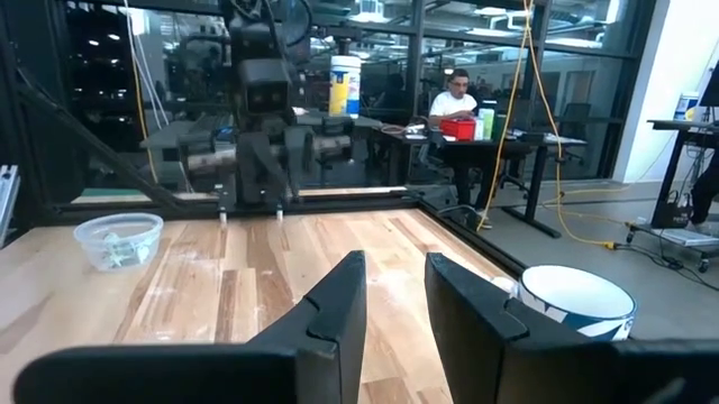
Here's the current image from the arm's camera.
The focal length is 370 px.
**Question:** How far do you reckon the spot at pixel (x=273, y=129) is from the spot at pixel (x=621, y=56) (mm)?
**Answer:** Approximately 5035 millimeters

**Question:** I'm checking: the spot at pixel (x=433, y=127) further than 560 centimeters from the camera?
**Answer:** No

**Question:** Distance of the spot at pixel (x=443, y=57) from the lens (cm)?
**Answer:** Approximately 367.5 centimeters

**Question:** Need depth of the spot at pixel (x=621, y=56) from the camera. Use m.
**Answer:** Approximately 4.094 meters

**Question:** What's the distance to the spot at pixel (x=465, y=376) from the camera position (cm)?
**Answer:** Approximately 7.6 centimeters

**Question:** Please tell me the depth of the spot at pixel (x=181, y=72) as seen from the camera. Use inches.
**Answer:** Approximately 130.6 inches

